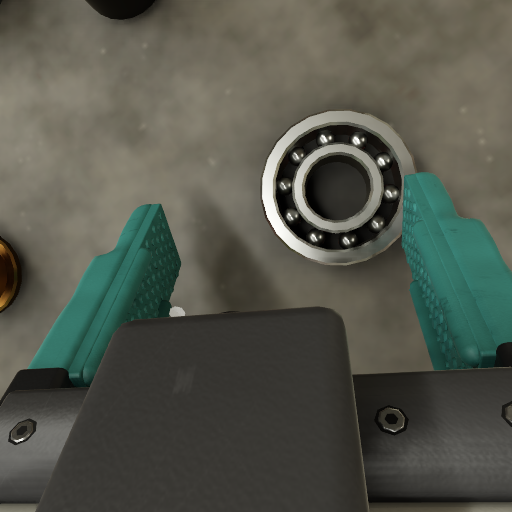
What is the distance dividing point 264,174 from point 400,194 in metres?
0.05

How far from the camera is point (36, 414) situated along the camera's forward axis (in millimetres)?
77

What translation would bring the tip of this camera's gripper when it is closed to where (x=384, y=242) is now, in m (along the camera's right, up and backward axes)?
(0.040, -0.007, -0.013)

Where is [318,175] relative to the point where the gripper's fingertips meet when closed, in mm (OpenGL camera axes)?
(18, 23, -32)

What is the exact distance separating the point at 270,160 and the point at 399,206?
0.05 metres

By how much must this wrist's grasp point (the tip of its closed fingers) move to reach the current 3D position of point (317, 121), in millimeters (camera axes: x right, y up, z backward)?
(15, 41, -15)

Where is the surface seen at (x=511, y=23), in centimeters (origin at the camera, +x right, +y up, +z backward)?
(10.3, 9.4, -17.7)

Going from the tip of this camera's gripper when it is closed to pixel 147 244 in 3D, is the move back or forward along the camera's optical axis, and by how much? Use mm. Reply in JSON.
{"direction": "back", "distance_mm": 18}

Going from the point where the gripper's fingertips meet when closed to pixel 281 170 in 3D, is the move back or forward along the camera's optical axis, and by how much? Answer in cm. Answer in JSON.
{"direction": "forward", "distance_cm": 2.9}

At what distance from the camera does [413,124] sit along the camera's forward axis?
184 millimetres

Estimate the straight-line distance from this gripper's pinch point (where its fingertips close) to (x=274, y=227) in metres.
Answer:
0.02

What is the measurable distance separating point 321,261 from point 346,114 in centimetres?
5.8

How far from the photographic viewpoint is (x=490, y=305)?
0.299 ft

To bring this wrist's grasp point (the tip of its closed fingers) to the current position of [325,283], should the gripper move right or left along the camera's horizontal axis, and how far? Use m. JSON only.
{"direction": "right", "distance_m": 0.021}

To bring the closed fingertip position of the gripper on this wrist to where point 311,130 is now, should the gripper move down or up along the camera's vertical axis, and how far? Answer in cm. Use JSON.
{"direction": "up", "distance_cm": 3.8}

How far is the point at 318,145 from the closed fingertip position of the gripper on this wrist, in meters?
0.04

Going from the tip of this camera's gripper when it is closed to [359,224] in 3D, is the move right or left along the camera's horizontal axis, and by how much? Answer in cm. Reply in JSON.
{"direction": "right", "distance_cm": 3.1}

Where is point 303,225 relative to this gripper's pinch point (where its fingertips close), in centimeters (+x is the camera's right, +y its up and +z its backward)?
(1.1, 0.1, -3.4)

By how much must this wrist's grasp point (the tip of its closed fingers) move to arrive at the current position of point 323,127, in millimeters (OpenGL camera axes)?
(17, 39, -16)

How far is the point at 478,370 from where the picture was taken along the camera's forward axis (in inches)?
2.73
